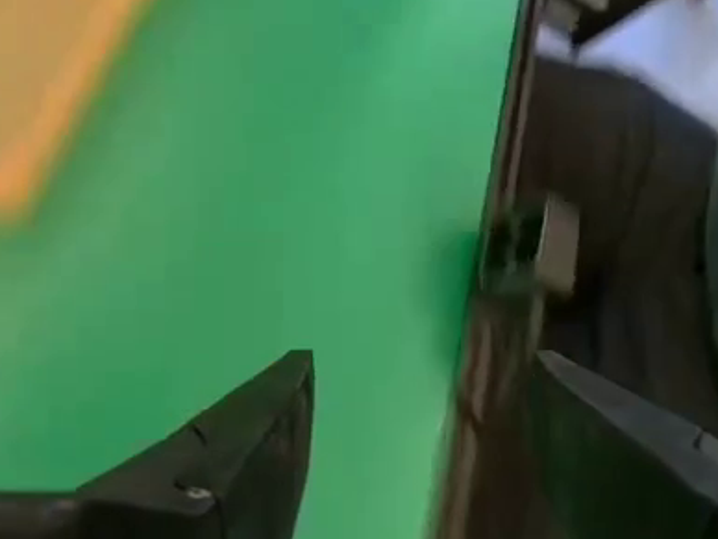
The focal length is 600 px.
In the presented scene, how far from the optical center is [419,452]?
31.1 cm

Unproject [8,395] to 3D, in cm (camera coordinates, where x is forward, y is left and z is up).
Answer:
(22.8, 13.7, -4.9)

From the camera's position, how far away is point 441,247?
0.341 metres

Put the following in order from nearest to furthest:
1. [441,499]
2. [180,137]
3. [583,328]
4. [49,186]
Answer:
[49,186] → [180,137] → [441,499] → [583,328]

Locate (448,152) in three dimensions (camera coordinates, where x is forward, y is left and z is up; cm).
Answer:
(35.6, -5.3, 6.9)

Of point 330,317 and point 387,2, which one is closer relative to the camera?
point 330,317

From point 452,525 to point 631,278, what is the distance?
249 millimetres

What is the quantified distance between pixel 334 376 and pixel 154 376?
8.6 centimetres

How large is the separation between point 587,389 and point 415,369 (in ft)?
0.749

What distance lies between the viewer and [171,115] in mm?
280

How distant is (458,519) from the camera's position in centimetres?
31.6

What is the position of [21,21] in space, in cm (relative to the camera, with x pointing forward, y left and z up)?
(25.5, 14.7, 10.8)

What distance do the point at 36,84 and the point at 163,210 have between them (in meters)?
0.075

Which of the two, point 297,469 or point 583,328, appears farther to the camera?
point 583,328

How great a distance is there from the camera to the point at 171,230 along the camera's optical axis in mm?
270

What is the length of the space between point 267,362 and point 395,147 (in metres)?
0.141

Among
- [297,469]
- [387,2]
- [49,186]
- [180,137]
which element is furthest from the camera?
[387,2]

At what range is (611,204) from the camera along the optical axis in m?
0.474

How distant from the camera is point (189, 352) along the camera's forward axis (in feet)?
0.869

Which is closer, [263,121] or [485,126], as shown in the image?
[263,121]

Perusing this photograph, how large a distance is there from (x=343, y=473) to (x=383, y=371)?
0.054 meters

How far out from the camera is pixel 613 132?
1.612 ft

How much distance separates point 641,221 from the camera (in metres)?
0.476
